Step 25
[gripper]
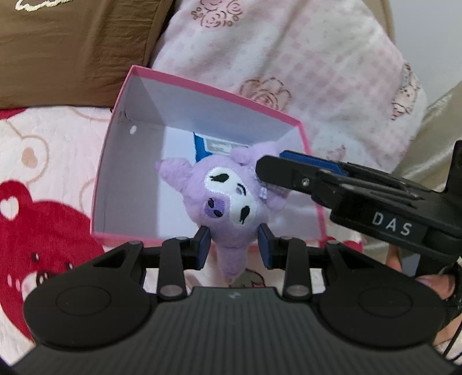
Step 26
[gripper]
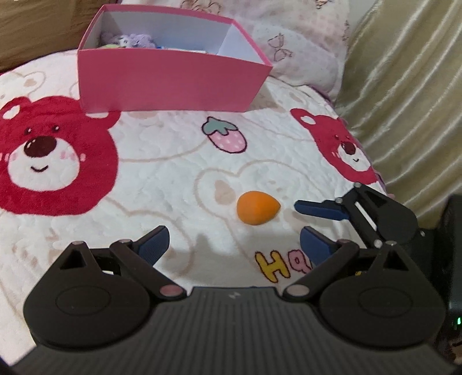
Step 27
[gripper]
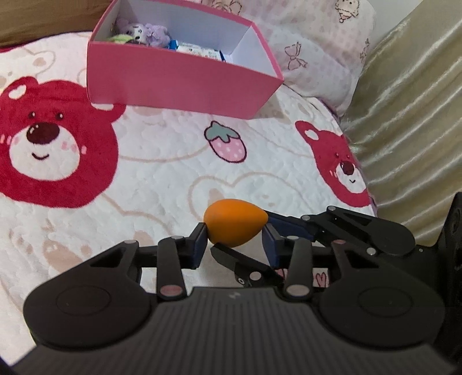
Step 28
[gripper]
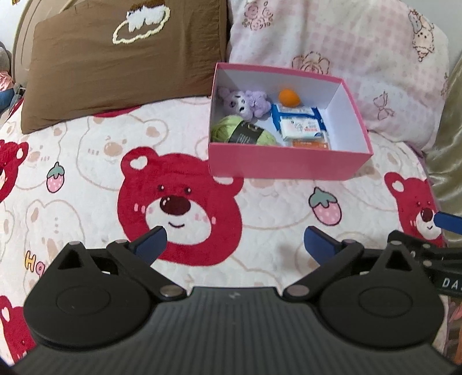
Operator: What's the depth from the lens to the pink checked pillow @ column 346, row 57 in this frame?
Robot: About 0.384m.
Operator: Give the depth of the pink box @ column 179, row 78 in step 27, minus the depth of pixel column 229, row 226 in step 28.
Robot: -0.093m.
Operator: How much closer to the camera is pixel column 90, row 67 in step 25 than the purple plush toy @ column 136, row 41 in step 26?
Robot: 0.104m.
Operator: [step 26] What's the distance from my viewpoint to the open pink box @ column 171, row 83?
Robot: About 0.271m.
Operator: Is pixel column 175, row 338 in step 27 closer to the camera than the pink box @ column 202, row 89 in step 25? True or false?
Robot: True.
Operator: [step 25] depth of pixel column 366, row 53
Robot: About 0.278m.
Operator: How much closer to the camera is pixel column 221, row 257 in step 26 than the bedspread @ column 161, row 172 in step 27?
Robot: 0.041m.
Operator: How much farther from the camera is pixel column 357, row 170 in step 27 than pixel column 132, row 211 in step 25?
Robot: 0.206m.
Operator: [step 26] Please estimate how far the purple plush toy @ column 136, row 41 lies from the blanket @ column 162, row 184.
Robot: About 0.298m.
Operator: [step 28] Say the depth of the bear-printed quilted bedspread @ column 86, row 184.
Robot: About 0.363m.
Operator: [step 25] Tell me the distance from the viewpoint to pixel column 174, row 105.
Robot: About 0.290m.
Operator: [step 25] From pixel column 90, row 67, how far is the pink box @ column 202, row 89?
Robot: About 0.165m.
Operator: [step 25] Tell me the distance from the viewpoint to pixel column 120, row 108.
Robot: About 0.232m.
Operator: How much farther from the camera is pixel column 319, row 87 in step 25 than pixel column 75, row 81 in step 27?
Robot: 0.084m.
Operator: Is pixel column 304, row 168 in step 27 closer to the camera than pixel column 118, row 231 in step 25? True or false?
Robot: False.
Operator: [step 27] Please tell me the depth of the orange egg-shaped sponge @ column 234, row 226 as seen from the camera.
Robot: About 0.148m.
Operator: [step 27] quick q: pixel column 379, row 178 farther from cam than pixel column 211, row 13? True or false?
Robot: True.
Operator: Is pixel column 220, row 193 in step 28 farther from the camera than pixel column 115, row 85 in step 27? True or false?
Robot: True.
